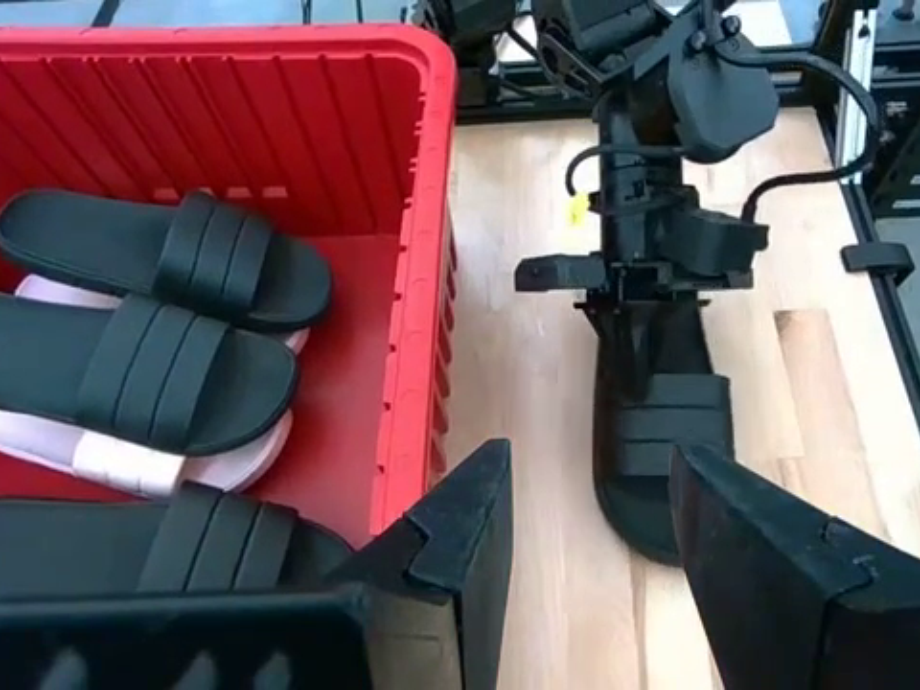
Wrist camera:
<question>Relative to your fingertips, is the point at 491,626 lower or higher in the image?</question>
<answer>lower</answer>
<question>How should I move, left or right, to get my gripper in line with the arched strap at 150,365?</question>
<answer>left</answer>
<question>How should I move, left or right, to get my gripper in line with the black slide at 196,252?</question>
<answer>left</answer>
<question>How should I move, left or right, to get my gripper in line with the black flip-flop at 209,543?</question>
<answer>left</answer>
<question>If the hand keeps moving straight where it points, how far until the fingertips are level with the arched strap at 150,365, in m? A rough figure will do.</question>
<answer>0.28</answer>
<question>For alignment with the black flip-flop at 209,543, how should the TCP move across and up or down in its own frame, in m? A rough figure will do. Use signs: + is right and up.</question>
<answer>-0.21, -0.18</answer>
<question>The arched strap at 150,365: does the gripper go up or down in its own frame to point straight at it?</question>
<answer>down</answer>
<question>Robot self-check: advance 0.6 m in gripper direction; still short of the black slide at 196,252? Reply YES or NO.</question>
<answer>NO</answer>
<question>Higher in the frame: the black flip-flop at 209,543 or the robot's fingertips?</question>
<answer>the robot's fingertips</answer>
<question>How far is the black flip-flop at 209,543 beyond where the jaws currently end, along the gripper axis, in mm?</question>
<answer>211</answer>
